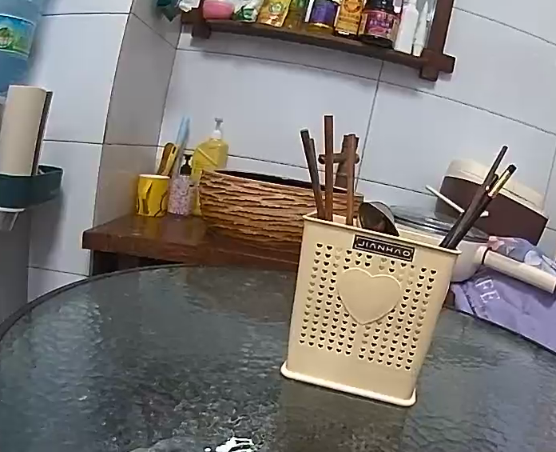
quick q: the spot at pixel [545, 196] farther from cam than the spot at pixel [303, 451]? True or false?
True.

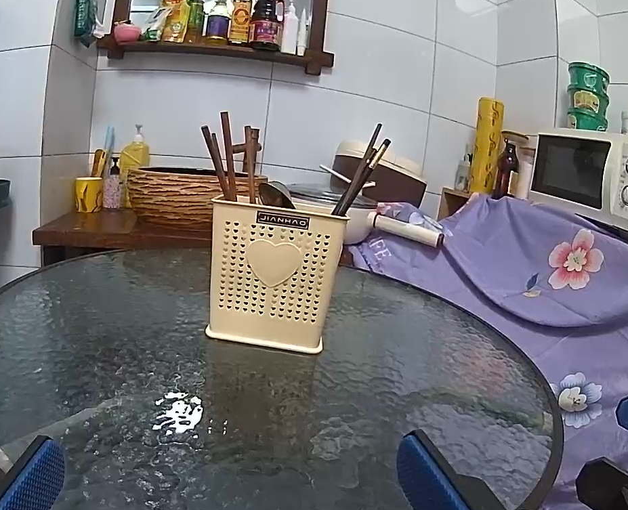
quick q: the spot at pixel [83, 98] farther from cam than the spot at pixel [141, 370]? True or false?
True.

